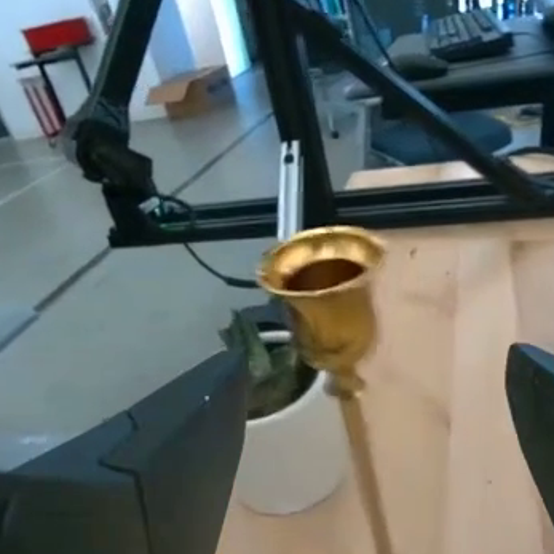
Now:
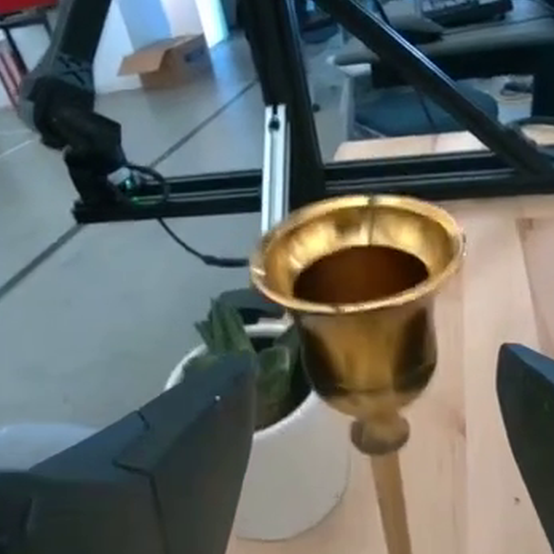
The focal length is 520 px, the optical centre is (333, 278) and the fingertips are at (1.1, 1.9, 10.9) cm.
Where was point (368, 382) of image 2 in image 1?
[331, 342]
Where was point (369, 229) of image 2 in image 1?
[332, 247]
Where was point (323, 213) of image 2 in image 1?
[301, 237]
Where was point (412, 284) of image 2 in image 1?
[355, 277]
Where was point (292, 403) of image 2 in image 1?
[299, 392]
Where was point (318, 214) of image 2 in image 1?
[298, 238]
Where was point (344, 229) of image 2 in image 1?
[316, 248]
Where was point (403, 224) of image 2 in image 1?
[351, 244]
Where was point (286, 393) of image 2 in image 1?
[293, 388]
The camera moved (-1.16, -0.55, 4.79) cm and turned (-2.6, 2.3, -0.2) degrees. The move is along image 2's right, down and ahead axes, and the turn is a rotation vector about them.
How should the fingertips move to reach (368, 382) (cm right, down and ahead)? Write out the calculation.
Match in image 1: (331, 342)
Lens distortion: small
Without the rotation = (331, 342) rotated by (2.6, -2.3, 0.2) degrees = (310, 318)
Shift in y = 318 - 382 = -64 px
Pixels from centre = 318 - 278 = 40 px
Depth = (focal length * move down - pixels from centre * move ahead) / shift = (520 * (-0.55) - 40 * 4.79) / (-64) = (-286 - 191.6) / (-64) = -477.6 / (-64) = 7.5 cm
Right of the camera = (x - centre x) * depth / focal length = (368 - 333) * 7.5 / 520 = 0.5 cm
Down from the camera = (y - centre y) * depth / focal length = (382 - 278) * 7.5 / 520 = 1.5 cm
From the fingertips = (right, down, depth) - fingertips = (0.5, 1.5, 7.5) - (1.1, 1.9, 10.9) = (-0.6, -0.4, -3.4) cm
Between the fingers? maybe
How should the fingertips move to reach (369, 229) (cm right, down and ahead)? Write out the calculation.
Match in image 1: (332, 247)
Lens distortion: small
Without the rotation = (332, 247) rotated by (2.6, -2.3, 0.2) degrees = (311, 223)
Shift in x = 311 - 369 = -58 px
Pixels from centre = 311 - 333 = -22 px
Depth = (focal length * move right - pixels from centre * move ahead) / shift = (520 * (-1.16) - (-22) * 4.79) / (-58) = (-603.2 - (-105.38)) / (-58) = -497.82 / (-58) = 8.6 cm
Right of the camera = (x - centre x) * depth / focal length = (369 - 333) * 8.6 / 520 = 0.6 cm
Down from the camera = (y - centre y) * depth / focal length = (229 - 278) * 8.6 / 520 = -0.8 cm
From the fingertips = (right, down, depth) - fingertips = (0.6, -0.8, 8.6) - (1.1, 1.9, 10.9) = (-0.5, -2.7, -2.3) cm
Between the fingers? no
